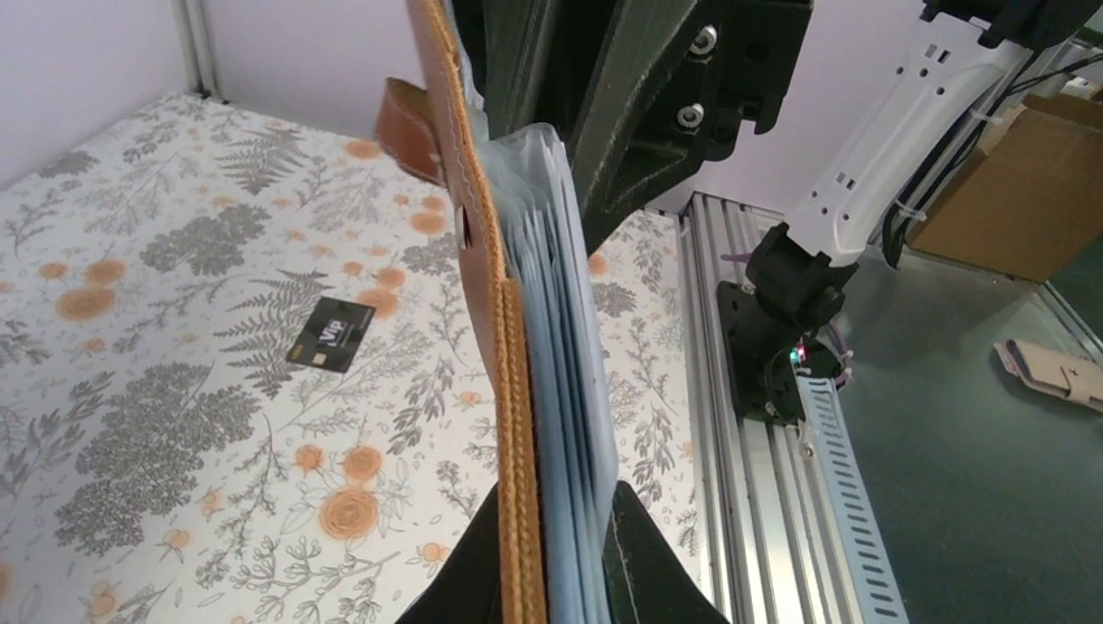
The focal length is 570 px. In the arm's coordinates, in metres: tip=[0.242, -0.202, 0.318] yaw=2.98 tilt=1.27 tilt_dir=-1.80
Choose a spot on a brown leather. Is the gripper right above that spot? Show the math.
Brown leather: at (507, 347)
Going straight down, the gripper lands: below the picture
Error right in the picture ≈ -0.016 m
Error up in the picture ≈ -0.004 m
Picture right, in the arm's axes = (cos(yaw), sin(yaw)) = (cos(2.98), sin(2.98)) = (-0.987, 0.161)
Picture up, in the arm's axes = (-sin(yaw), cos(yaw)) = (-0.161, -0.987)
Move = error right · picture right + error up · picture up = -0.016 · (-0.987, 0.161) + (-0.004) · (-0.161, -0.987) = (0.016, 0.001) m
Goal = tip + move = (0.242, -0.202) + (0.016, 0.001) = (0.258, -0.201) m
Distance to move = √(0.016² + 0.001²) = 0.016 m
Lined up (within 0.02 m)? 0.016 < 0.02, so yes
